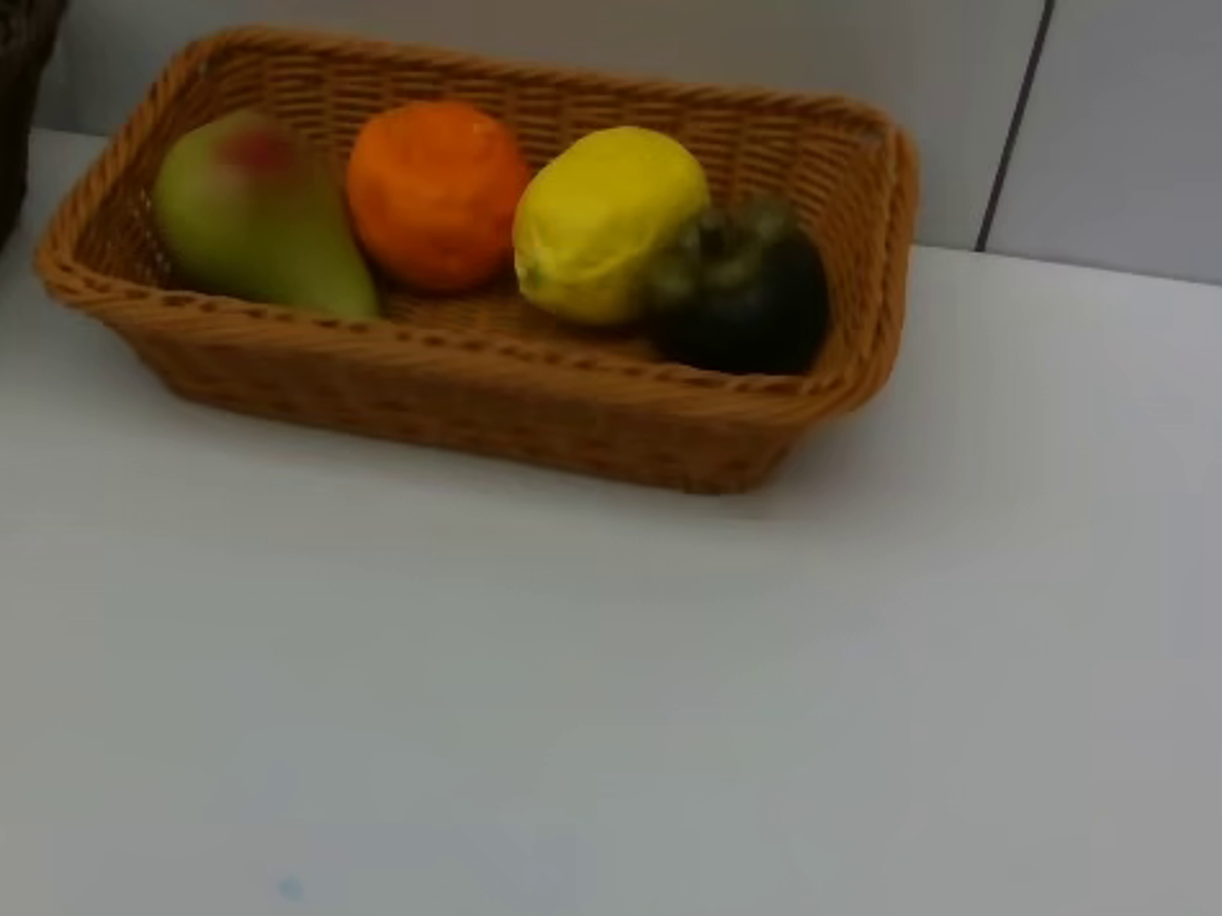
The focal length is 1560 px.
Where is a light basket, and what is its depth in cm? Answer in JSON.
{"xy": [484, 412], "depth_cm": 53.4}
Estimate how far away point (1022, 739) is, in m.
0.485
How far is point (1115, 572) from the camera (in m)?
0.536
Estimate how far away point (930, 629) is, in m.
0.516
